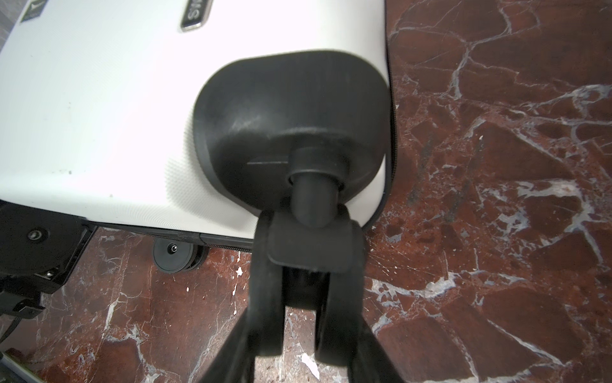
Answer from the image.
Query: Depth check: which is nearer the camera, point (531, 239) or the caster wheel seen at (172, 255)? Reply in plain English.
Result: Point (531, 239), I think.
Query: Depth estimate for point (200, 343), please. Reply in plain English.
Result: 28 centimeters.
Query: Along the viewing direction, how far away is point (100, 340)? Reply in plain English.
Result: About 33 centimeters.
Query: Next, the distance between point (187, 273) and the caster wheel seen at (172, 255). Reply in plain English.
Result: I'd say 5 centimeters.
